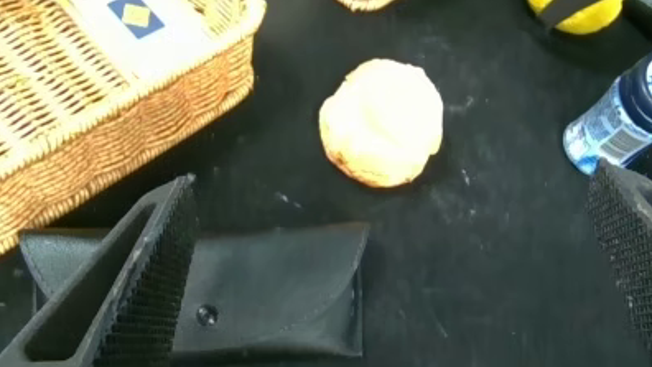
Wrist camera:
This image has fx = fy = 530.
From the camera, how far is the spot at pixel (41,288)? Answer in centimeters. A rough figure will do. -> 25 cm
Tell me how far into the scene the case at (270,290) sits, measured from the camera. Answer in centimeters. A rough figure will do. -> 26 cm
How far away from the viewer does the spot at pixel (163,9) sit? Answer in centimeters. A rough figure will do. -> 34 cm
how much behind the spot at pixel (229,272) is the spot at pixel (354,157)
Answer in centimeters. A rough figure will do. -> 5 cm
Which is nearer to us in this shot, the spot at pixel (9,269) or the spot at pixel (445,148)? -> the spot at pixel (9,269)
